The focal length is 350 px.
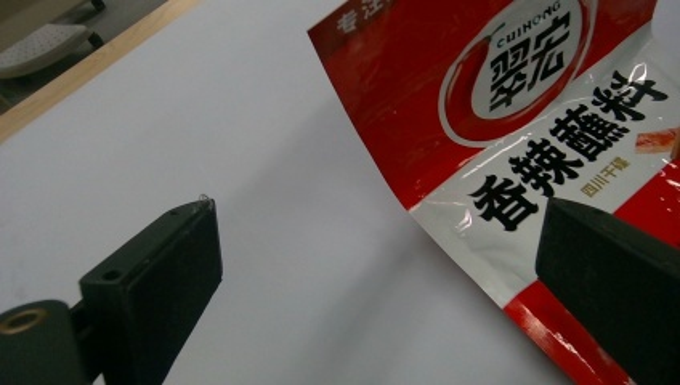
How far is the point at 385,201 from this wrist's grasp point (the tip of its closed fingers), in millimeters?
93

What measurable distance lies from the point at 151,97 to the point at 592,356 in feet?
1.117

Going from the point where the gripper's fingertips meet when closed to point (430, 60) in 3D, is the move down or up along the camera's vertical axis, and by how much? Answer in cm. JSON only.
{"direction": "up", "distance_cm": 6.4}

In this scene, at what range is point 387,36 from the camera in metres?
0.131

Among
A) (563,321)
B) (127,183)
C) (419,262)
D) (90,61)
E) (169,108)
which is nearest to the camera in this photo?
(563,321)

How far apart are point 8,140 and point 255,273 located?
0.279m

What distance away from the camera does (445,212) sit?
185 millimetres

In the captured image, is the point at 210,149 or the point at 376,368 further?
the point at 210,149

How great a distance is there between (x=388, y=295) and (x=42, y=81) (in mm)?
1868

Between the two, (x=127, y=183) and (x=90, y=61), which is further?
(x=90, y=61)

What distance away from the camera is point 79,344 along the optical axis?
0.175ft

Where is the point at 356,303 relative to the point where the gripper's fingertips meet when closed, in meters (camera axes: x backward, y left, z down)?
(-0.064, 0.001, 0.049)

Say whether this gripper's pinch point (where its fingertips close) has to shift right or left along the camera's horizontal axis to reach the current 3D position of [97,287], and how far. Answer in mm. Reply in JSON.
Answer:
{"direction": "left", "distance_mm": 51}

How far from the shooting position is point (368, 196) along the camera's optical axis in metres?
0.208

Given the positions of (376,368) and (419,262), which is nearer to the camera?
(376,368)

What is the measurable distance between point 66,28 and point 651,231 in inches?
76.56

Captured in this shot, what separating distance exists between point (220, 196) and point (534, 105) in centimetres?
19.9

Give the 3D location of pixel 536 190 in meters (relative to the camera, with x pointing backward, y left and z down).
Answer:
(-0.179, -0.101, -0.001)

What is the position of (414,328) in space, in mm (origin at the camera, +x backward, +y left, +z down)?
(-166, -35, 65)

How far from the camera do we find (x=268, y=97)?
27.1 cm

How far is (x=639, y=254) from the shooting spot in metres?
0.064

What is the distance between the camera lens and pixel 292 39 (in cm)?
30.3

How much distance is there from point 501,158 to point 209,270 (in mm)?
167

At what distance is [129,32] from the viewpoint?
0.399 meters

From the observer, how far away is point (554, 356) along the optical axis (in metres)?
0.141

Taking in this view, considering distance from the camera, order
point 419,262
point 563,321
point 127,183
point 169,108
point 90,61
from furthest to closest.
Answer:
point 90,61 > point 169,108 > point 127,183 > point 419,262 > point 563,321

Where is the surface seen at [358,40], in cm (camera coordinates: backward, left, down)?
(-12.7, -0.7, -5.5)
